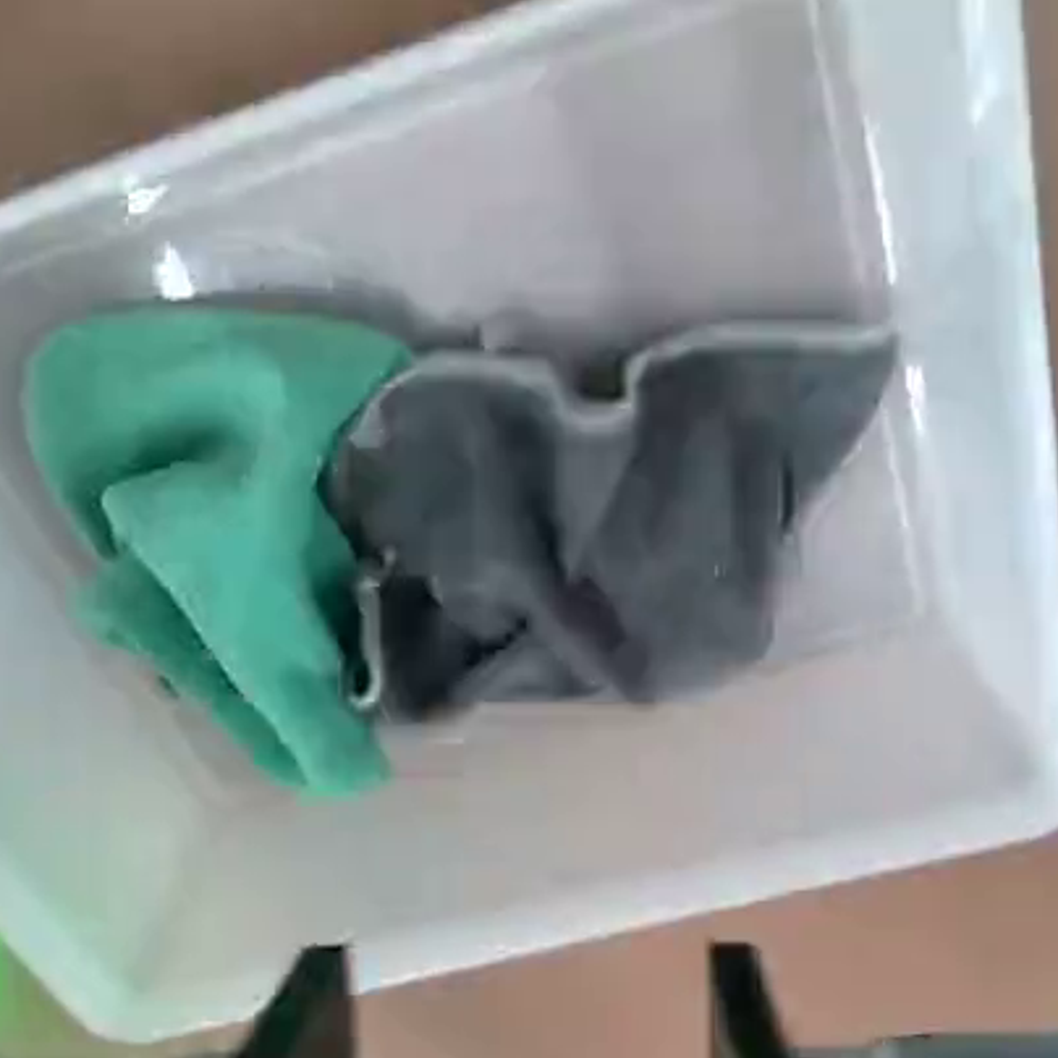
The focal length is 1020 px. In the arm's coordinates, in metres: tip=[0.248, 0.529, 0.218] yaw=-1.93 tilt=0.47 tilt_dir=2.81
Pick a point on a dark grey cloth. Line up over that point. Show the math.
Dark grey cloth: pixel (574, 546)
Spot straight below the gripper: (555, 482)
Gap right in the picture ≈ 0.005 m
Gap up in the picture ≈ -0.019 m
Picture right, in the arm's axes = (cos(yaw), sin(yaw)) = (cos(-1.93), sin(-1.93)) = (-0.352, -0.936)
Picture up, in the arm's axes = (-sin(yaw), cos(yaw)) = (0.936, -0.352)
Move = gap right × picture right + gap up × picture up = 0.005 × (-0.352, -0.936) + (-0.019) × (0.936, -0.352) = (-0.020, 0.002) m
Target = tip + move = (0.248, 0.529) + (-0.020, 0.002) = (0.228, 0.531) m
Length of the move = √((-0.020)² + 0.002²) = 0.02010 m
Lined up already (within 0.02 m)? 0.02010 ≥ 0.02, so no
